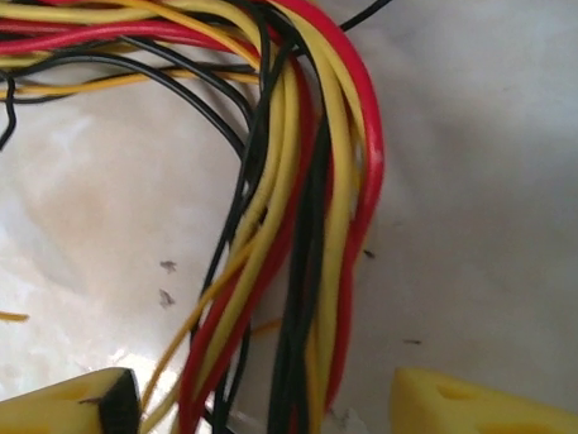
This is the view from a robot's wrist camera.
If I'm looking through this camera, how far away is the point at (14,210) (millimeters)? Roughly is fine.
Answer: roughly 141 mm
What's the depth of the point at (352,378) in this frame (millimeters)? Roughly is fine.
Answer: roughly 112 mm
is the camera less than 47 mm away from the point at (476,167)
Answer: no
